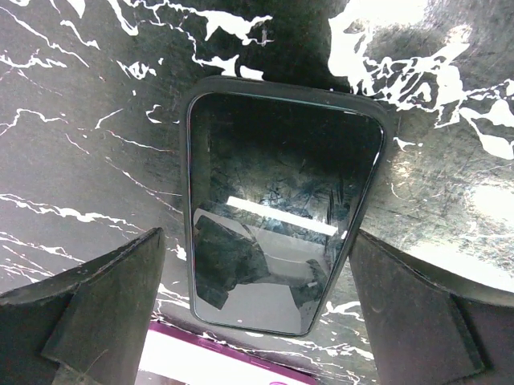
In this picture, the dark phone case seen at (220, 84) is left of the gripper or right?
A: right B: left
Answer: B
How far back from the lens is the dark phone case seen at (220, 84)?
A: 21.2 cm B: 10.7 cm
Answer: B
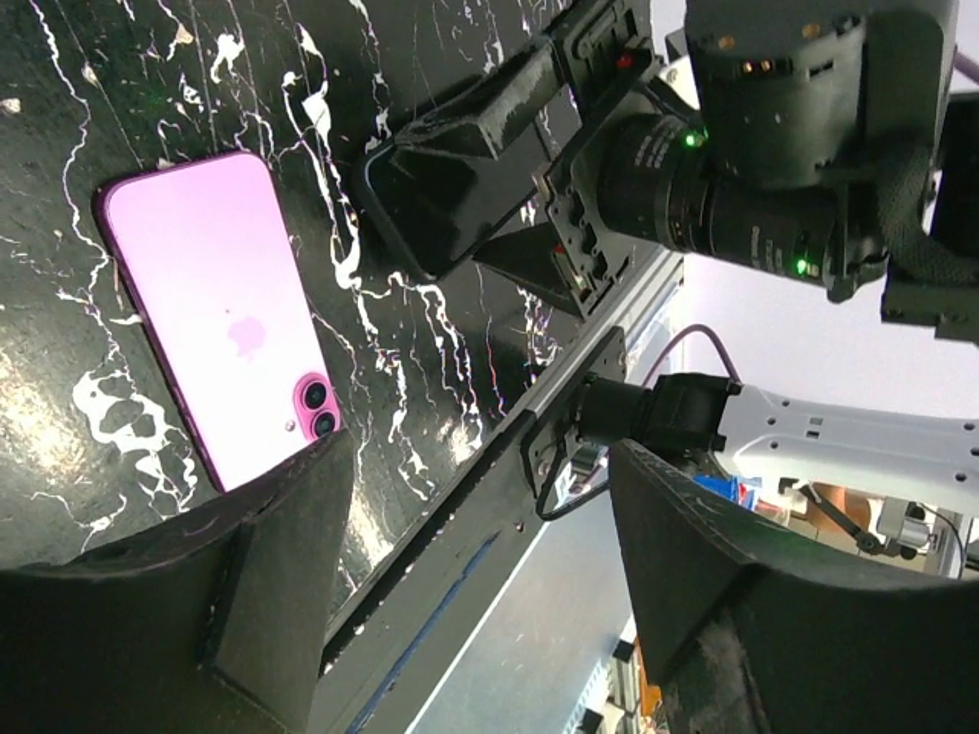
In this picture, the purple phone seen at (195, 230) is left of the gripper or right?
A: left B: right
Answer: A
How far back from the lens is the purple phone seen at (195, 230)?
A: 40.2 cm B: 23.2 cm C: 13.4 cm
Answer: B
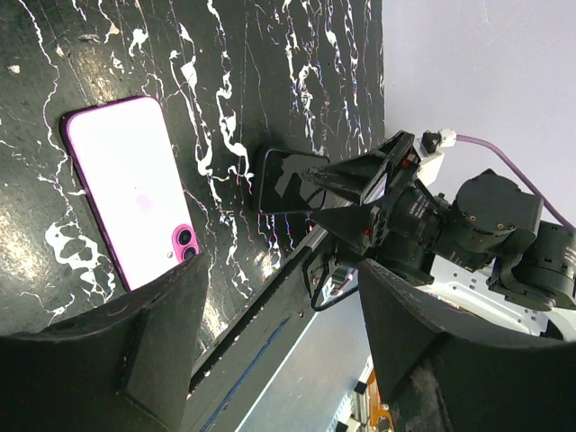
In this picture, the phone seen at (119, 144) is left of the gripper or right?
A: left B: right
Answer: A
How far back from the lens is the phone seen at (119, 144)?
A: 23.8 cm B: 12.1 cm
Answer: A
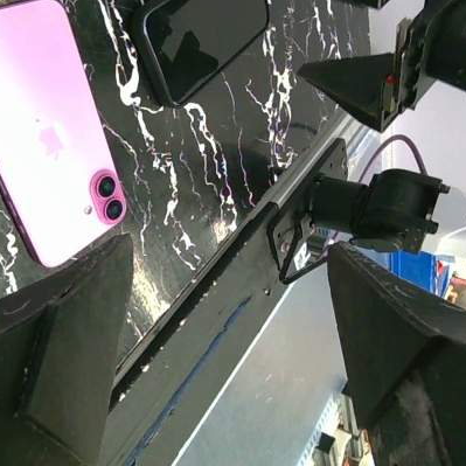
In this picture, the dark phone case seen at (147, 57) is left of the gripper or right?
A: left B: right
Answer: A
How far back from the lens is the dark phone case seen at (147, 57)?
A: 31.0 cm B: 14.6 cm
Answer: A
